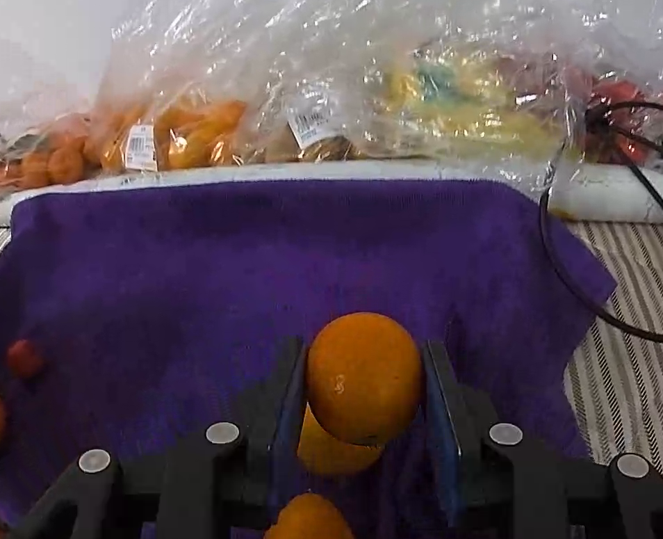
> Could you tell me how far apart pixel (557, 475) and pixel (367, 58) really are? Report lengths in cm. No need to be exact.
25
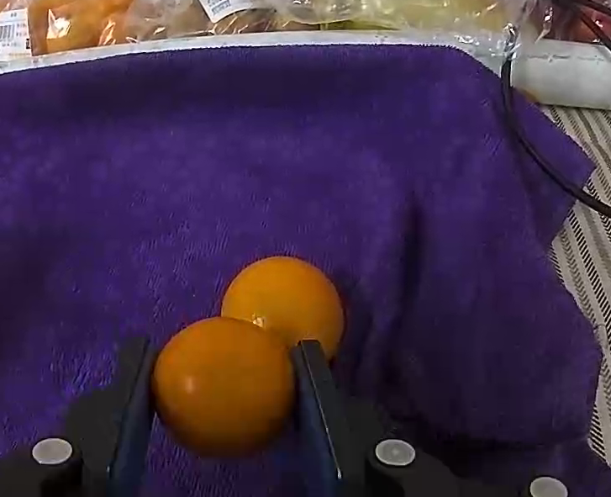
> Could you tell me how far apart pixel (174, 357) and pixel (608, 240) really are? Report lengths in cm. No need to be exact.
17
